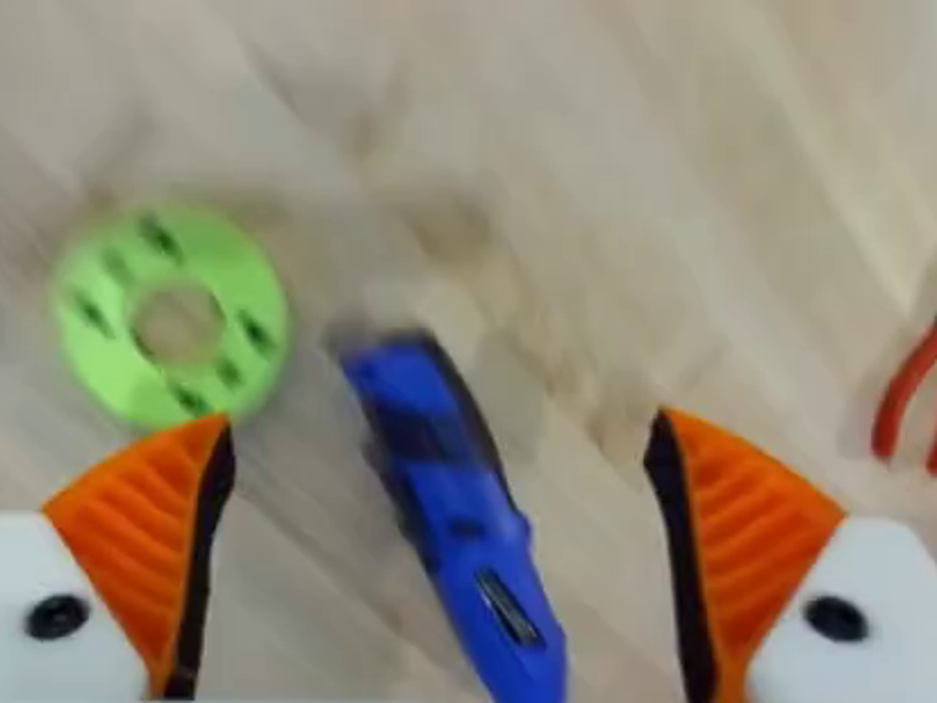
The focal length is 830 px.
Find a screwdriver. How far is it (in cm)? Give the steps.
Position in the image: (462, 535)
Edge pixels: (422, 556), (521, 512)
Apparent size = sqrt((521 - 422)^2 + (556 - 512)^2) = 108 px
True size: about 5.0 cm
Depth = focal length * true size / apparent size = 830 * 5.0 / 108 = 38.4 cm
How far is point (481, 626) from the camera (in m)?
0.388
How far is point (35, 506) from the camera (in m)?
0.356
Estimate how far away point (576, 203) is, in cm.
40.1
